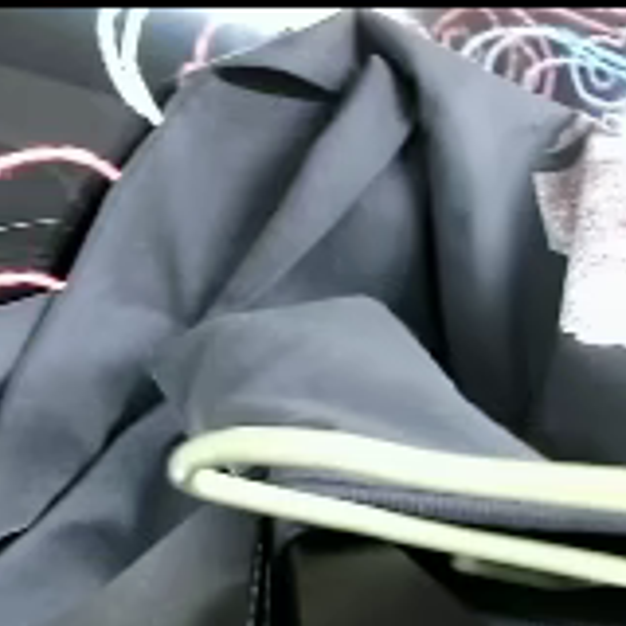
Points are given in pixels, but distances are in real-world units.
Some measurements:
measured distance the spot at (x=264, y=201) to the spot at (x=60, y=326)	3.4 in.
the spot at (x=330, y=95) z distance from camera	14.0 in.
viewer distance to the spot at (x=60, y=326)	12.3 in.
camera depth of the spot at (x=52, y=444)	12.0 in.
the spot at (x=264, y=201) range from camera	13.6 in.
